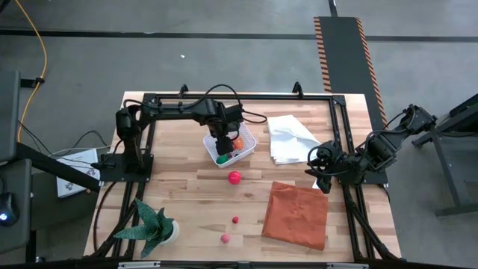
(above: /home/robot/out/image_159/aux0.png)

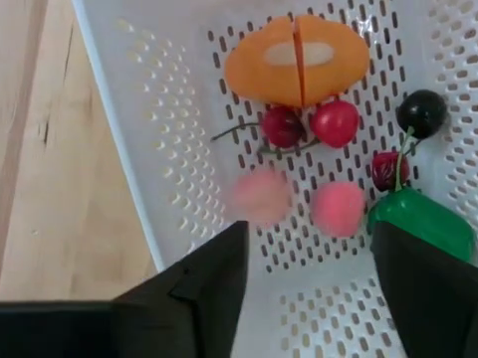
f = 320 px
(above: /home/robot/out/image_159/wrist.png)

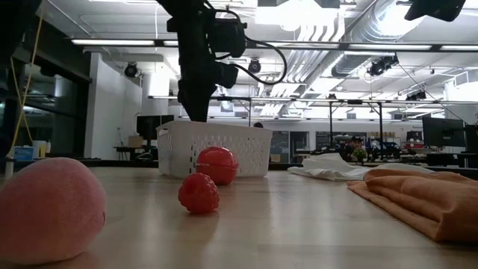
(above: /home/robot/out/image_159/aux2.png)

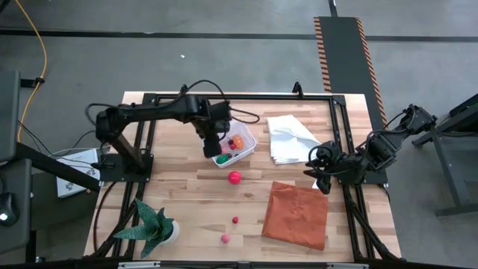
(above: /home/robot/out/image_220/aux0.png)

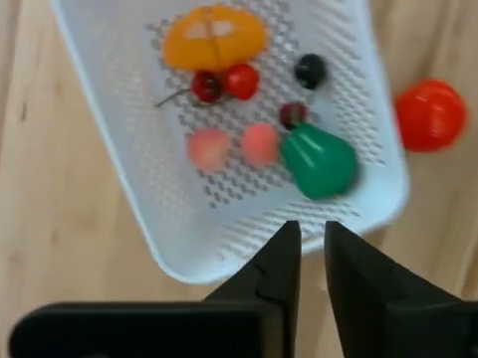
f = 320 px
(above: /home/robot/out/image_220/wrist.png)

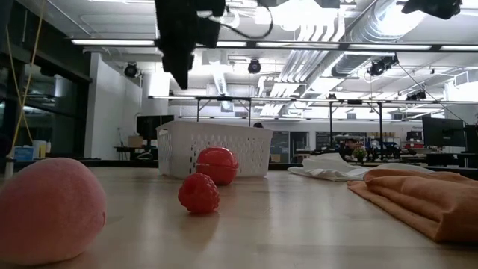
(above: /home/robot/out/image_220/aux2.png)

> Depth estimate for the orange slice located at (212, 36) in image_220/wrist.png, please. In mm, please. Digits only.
209
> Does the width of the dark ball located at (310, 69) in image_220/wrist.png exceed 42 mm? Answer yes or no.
no
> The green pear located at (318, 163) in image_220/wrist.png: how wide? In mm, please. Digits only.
60
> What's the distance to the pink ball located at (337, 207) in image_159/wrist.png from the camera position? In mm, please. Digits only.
170
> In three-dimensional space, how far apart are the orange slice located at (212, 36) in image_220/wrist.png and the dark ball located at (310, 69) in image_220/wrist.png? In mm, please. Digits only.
70
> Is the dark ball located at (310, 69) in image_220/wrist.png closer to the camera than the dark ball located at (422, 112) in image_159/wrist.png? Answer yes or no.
no
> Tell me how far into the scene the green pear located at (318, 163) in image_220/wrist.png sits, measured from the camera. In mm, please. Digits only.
222
